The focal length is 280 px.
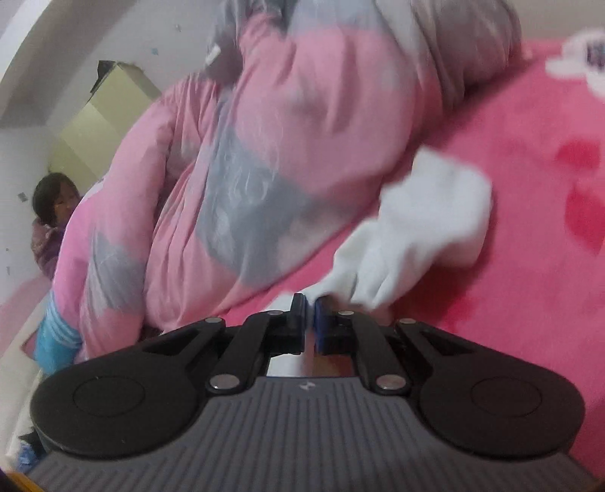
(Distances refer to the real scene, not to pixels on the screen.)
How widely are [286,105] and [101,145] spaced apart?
205.3 centimetres

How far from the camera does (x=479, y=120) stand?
0.24m

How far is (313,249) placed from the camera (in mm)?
284

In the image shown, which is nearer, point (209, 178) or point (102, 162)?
point (209, 178)

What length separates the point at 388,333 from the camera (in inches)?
3.25

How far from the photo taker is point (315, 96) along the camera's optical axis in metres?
0.25

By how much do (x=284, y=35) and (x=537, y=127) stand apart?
0.30 metres

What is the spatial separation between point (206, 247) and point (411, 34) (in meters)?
0.32

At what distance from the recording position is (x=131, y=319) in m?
0.47

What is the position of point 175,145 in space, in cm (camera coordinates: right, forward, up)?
(-25.6, 48.7, 17.5)

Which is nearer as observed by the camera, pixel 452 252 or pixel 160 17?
pixel 452 252

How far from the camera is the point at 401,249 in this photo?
0.14 metres

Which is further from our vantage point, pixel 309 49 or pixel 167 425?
pixel 309 49

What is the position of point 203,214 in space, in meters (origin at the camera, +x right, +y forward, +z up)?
(-0.126, 0.324, 0.026)

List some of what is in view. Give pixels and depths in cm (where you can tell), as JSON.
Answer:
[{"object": "white sleeve", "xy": [416, 235]}, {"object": "duvet", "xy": [265, 159], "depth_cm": 26.1}]

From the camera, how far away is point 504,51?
21.8 centimetres

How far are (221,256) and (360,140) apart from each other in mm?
191

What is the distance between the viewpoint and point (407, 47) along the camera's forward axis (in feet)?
0.70
